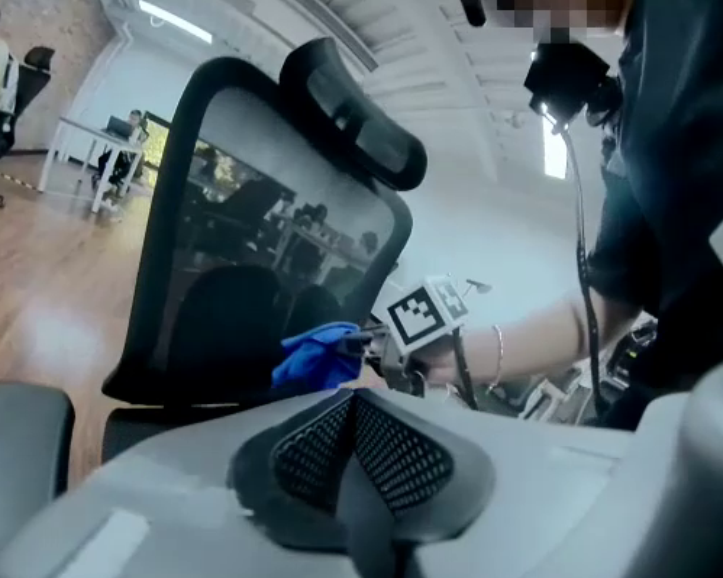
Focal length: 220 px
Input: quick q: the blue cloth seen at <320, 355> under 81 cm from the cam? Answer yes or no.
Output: yes
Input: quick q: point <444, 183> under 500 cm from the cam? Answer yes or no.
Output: yes
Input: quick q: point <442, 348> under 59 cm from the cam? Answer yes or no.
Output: yes
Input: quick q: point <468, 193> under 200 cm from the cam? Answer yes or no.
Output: no
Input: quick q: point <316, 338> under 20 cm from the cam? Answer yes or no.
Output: no
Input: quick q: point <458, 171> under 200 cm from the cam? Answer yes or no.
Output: no
